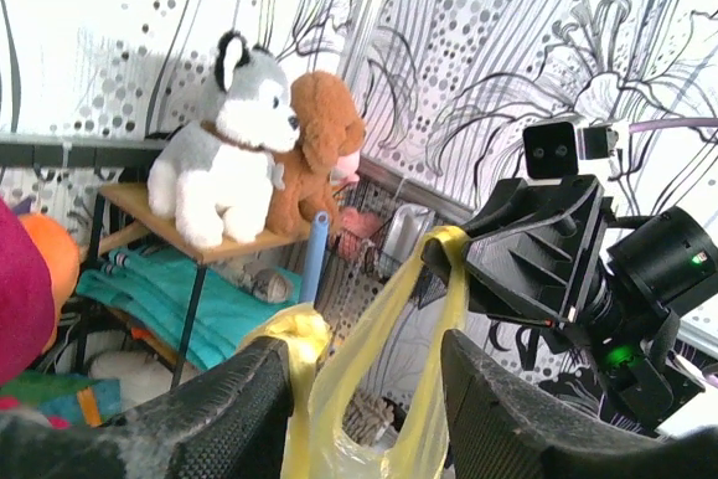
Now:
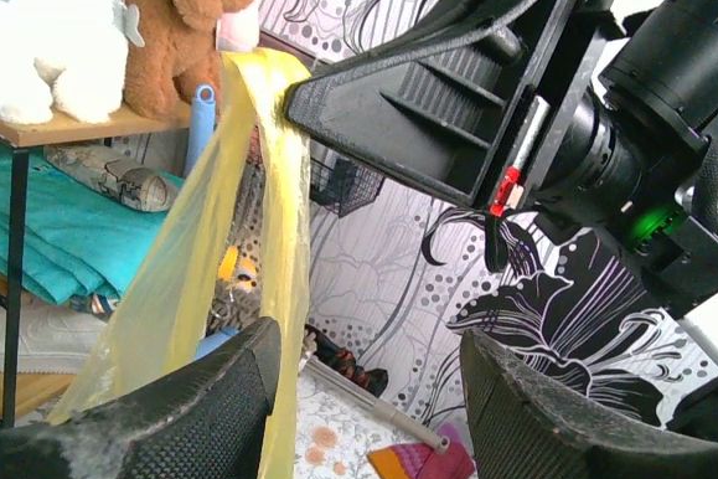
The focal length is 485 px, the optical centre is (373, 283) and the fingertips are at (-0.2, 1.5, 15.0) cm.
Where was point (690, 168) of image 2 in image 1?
[653, 326]
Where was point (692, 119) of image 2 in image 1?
[659, 296]
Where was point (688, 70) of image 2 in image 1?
[659, 264]
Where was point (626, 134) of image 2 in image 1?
[616, 294]
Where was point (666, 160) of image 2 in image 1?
[638, 317]
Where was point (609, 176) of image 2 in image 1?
[602, 318]
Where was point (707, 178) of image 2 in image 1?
[663, 336]
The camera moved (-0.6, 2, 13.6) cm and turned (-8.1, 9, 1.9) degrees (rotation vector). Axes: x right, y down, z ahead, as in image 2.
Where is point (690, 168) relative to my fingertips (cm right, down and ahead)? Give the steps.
Same point in image 1: (653, 326)
Lens distortion: small
Corrected for the turn = (653, 326) rotated by (8.1, -9, -1.9) degrees = (559, 249)
Disparity in x = 559 - 690 = -131 px
Pixels from centre = 559 - 373 = 186 px
Depth = (focal length * move right - pixels from centre * move ahead) / disparity = (485 * (-0.6) - 186 * 13.6) / (-131) = (-291 - 2529.6) / (-131) = -2820.6 / (-131) = 21.5 cm
Right of the camera: about 14.2 cm
Down from the camera: about -5.2 cm
Offset = (right, down, depth) - fingertips = (14.2, -5.2, 21.5) - (-0.2, 1.5, 15.0) = (14.4, -6.7, 6.5) cm
Between the fingers? no
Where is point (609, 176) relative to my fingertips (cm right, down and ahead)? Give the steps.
Same point in image 1: (602, 318)
Lens distortion: small
Corrected for the turn = (602, 318) rotated by (8.1, -9, -1.9) degrees = (515, 243)
Disparity in x = 515 - 609 = -94 px
Pixels from centre = 515 - 373 = 142 px
Depth = (focal length * move right - pixels from centre * move ahead) / disparity = (485 * (-0.6) - 142 * 13.6) / (-94) = (-291 - 1931.2) / (-94) = -2222.2 / (-94) = 23.6 cm
Right of the camera = (x - centre x) * depth / focal length = (609 - 373) * 23.6 / 485 = 11.5 cm
Down from the camera = (y - centre y) * depth / focal length = (176 - 283) * 23.6 / 485 = -5.2 cm
Offset = (right, down, depth) - fingertips = (11.5, -5.2, 23.6) - (-0.2, 1.5, 15.0) = (11.7, -6.7, 8.6) cm
Between the fingers? no
